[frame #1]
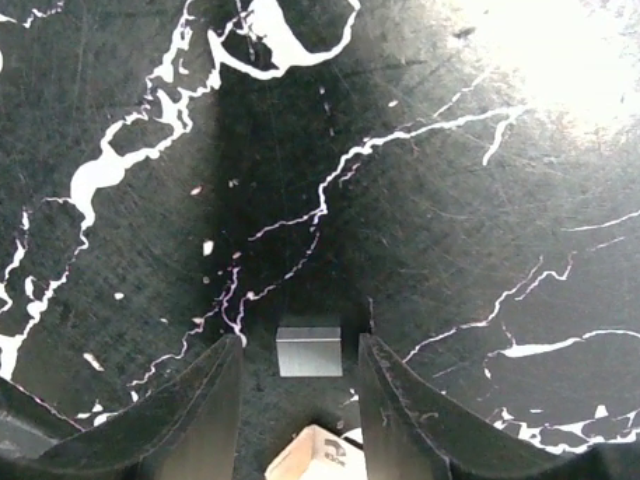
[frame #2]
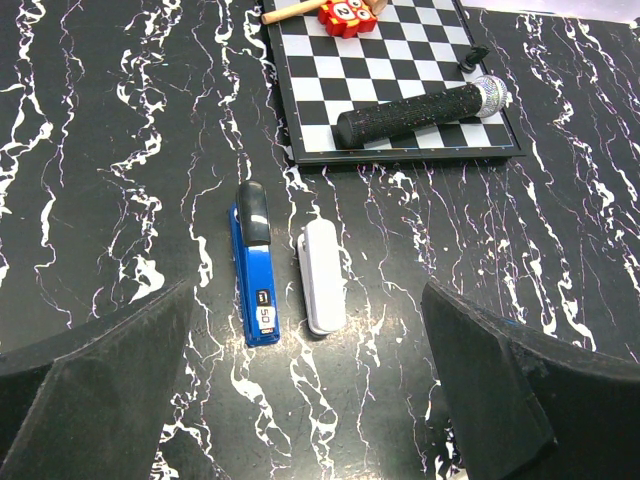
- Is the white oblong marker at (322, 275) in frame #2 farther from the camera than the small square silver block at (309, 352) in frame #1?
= Yep.
